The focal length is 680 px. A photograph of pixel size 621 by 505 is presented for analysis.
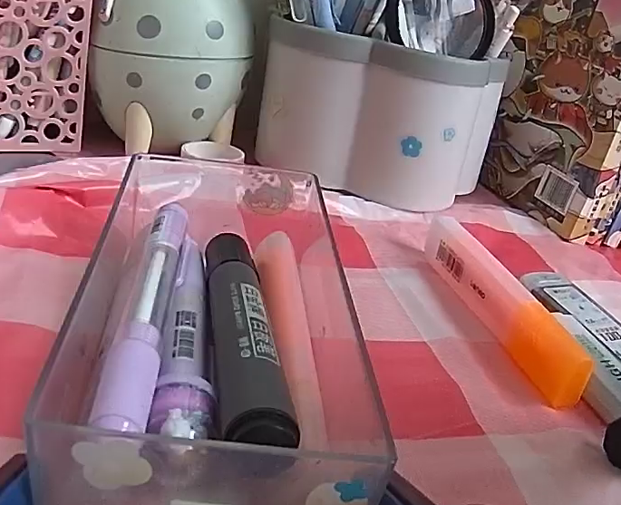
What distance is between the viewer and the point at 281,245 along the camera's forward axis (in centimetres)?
26.8

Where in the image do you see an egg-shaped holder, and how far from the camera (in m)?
(172, 50), 0.329 m

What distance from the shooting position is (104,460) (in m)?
0.120

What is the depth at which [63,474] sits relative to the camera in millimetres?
120

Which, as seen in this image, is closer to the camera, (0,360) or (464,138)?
(0,360)

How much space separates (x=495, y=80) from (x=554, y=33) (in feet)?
0.264

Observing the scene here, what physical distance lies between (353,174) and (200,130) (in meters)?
0.086

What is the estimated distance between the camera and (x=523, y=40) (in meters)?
0.442

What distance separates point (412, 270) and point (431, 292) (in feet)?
0.062

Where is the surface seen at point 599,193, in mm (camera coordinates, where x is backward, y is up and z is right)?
(-381, 38, 175)

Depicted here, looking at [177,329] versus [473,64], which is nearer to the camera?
[177,329]

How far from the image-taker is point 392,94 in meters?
0.337

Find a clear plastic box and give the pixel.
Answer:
[104,467]

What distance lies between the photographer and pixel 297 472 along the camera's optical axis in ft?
0.409

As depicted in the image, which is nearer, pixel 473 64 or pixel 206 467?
pixel 206 467

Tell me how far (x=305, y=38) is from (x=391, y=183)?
87 mm

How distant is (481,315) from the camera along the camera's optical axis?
28.0 centimetres

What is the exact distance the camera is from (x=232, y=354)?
17.6cm

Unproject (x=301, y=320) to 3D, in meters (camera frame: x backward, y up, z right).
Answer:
(-0.230, -0.023, -0.003)
